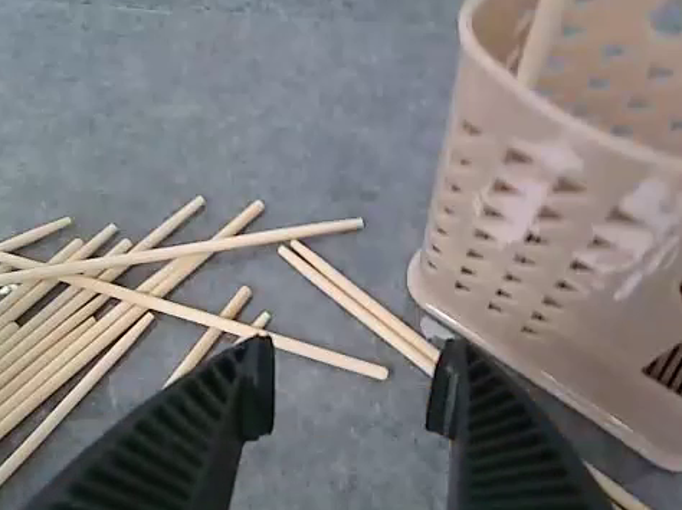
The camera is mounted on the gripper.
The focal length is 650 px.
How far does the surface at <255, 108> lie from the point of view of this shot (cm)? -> 35.0 cm.
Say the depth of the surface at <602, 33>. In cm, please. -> The surface at <602, 33> sits about 22.2 cm away.
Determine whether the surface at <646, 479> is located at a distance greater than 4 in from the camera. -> yes
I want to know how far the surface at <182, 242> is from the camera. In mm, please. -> 315 mm or so.
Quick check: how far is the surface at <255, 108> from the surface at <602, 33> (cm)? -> approx 18.4 cm
